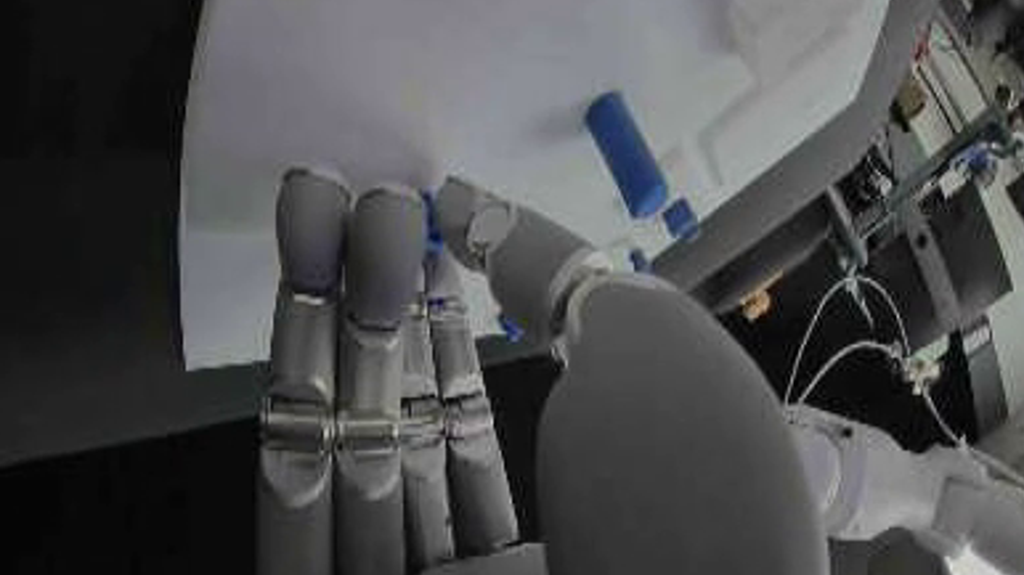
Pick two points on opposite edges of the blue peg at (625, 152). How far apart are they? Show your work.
True span ~ 4.3 cm
Opposite edges: (597, 95), (657, 216)
Span in pixels = sqrt((657 - 597)**2 + (216 - 95)**2) = 135 px
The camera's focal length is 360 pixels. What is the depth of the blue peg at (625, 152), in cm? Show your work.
Depth = focal length * true span / span in pixels = 360 * 4.3 / 135 = 11.5 cm
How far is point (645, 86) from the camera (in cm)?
13.1
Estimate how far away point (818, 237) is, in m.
1.047
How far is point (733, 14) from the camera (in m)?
0.109
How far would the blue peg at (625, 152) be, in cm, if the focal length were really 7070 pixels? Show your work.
Depth = focal length * true span / span in pixels = 7070 * 4.3 / 135 = 225.2 cm
